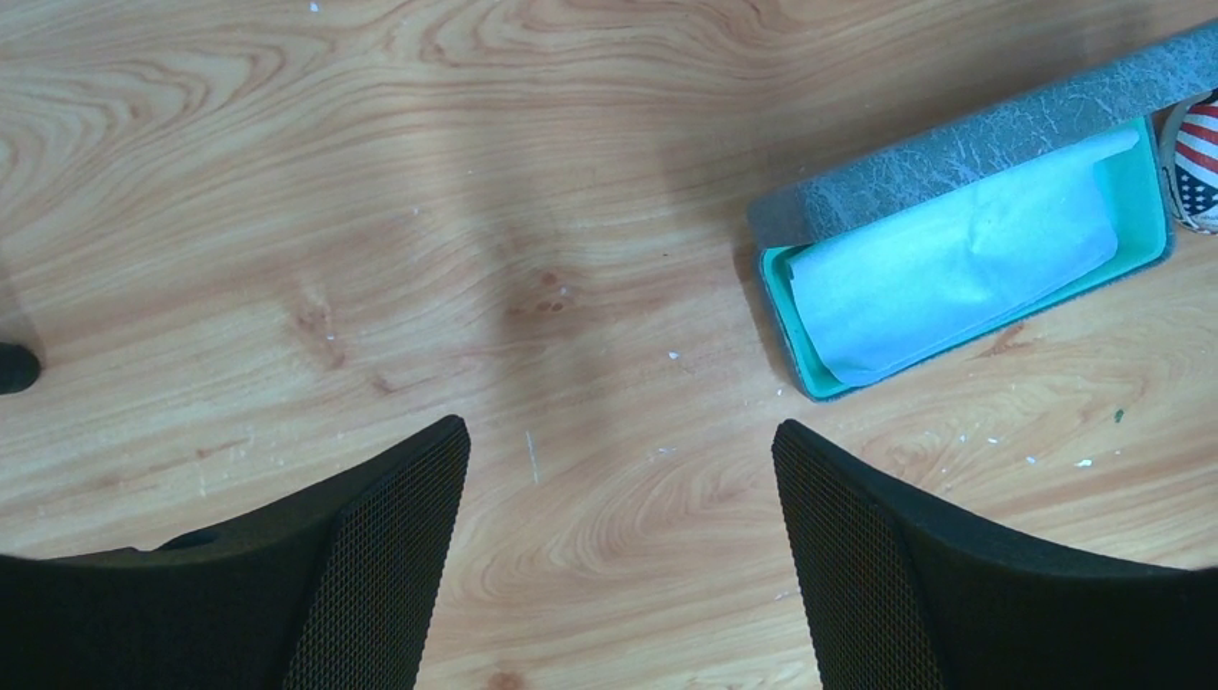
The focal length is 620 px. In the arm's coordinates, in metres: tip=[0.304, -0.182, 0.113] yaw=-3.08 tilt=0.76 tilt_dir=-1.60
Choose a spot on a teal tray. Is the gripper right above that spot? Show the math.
Teal tray: at (1126, 173)
Going straight down, the gripper lands at: (599, 367)
Gap right in the image ≈ 0.208 m
Gap up in the image ≈ 0.081 m
Image right, in the arm's axes = (cos(yaw), sin(yaw)) = (cos(-3.08), sin(-3.08)) = (-0.998, -0.062)
Image up, in the arm's axes = (-sin(yaw), cos(yaw)) = (0.062, -0.998)
Move = gap right · image right + gap up · image up = 0.208 · (-0.998, -0.062) + 0.081 · (0.062, -0.998) = (-0.203, -0.094) m
Target = tip + move = (0.304, -0.182) + (-0.203, -0.094) = (0.101, -0.276) m
Length of the move = √((-0.203)² + (-0.094)²) = 0.224 m
Lined up (within 0.02 m)? 0.224 ≥ 0.02, so no
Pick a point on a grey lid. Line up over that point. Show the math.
Grey lid: at (1080, 107)
Going straight down, the gripper lands at: (599, 367)
Gap right in the image ≈ 0.123 m
Gap up in the image ≈ 0.084 m
Image right, in the arm's axes = (cos(yaw), sin(yaw)) = (cos(-3.08), sin(-3.08)) = (-0.998, -0.062)
Image up, in the arm's axes = (-sin(yaw), cos(yaw)) = (0.062, -0.998)
Move = gap right · image right + gap up · image up = 0.123 · (-0.998, -0.062) + 0.084 · (0.062, -0.998) = (-0.118, -0.091) m
Target = tip + move = (0.304, -0.182) + (-0.118, -0.091) = (0.186, -0.273) m
Length of the move = √((-0.118)² + (-0.091)²) = 0.149 m
Lined up before the move (within 0.02 m)? 0.149 ≥ 0.02, so no
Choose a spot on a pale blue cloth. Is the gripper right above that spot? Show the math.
Pale blue cloth: at (928, 273)
Going straight down, the gripper lands at: (599, 367)
Gap right in the image ≈ 0.132 m
Gap up in the image ≈ 0.040 m
Image right, in the arm's axes = (cos(yaw), sin(yaw)) = (cos(-3.08), sin(-3.08)) = (-0.998, -0.062)
Image up, in the arm's axes = (-sin(yaw), cos(yaw)) = (0.062, -0.998)
Move = gap right · image right + gap up · image up = 0.132 · (-0.998, -0.062) + 0.040 · (0.062, -0.998) = (-0.129, -0.048) m
Target = tip + move = (0.304, -0.182) + (-0.129, -0.048) = (0.175, -0.230) m
Length of the move = √((-0.129)² + (-0.048)²) = 0.138 m
Lined up (within 0.02 m)? 0.138 ≥ 0.02, so no
